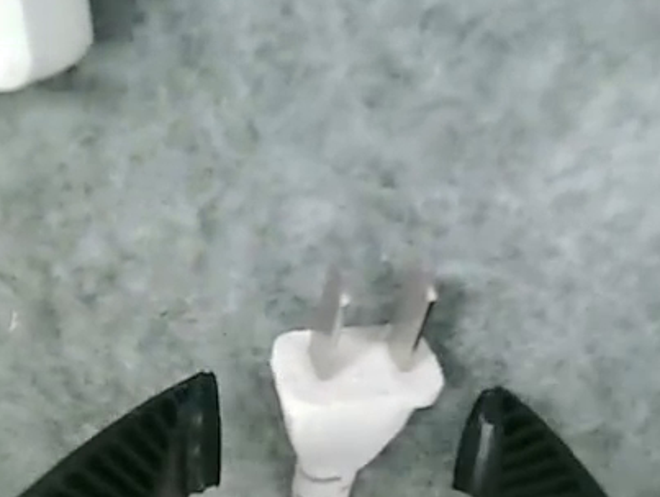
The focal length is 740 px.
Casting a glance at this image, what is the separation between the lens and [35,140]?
4.29 inches

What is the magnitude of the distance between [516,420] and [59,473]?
0.066m

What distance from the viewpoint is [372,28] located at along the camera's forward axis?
0.093m

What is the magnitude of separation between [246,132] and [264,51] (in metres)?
0.011

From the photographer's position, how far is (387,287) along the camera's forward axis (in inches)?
4.36

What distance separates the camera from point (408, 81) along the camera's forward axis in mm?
96

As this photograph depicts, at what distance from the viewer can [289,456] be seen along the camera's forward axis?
125 millimetres

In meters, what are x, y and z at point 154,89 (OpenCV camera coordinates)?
(-0.024, -0.022, 0.102)

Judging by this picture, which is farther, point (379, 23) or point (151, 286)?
point (151, 286)

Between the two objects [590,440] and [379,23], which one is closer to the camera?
[379,23]

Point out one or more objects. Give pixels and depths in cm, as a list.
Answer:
- carpet (590, 135): 9.5 cm
- white two-prong plug (346, 387): 10.9 cm

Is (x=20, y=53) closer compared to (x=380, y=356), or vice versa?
(x=20, y=53)

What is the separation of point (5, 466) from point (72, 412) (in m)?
0.023

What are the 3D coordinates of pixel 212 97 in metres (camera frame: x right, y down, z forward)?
(-0.016, -0.021, 0.102)

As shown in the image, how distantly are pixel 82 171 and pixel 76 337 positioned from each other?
3.0cm

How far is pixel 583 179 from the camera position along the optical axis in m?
0.098

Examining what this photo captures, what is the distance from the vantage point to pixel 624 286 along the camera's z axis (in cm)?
10.4

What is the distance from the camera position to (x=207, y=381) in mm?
118
